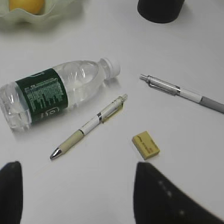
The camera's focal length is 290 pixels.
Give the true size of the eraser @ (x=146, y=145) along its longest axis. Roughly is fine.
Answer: Somewhere around 34mm.
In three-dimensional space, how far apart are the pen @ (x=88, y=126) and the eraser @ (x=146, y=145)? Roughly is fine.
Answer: Estimated: 78mm.
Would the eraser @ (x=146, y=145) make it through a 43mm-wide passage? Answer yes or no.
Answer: yes
